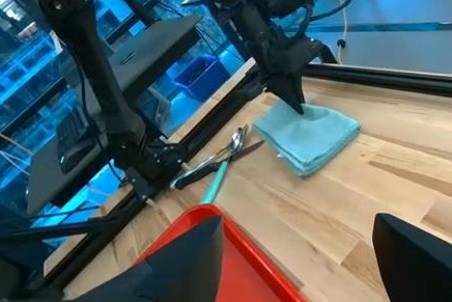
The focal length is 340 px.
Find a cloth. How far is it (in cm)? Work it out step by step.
Location: (309, 136)
Opposite edges: (279, 153), (327, 109)
Size in the image = √((327 - 279)² + (153 - 109)²) = 65 px
True size ≈ 11.4 cm
Depth = focal length · true size / size in the image = 340 · 11.4 / 65 = 59.6 cm
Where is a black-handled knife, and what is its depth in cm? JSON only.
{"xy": [210, 168], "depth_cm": 68.0}
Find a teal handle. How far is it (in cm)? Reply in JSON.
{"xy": [210, 194], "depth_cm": 61.9}
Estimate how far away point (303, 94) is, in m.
0.615
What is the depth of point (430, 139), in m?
0.434
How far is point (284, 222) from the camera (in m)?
0.483
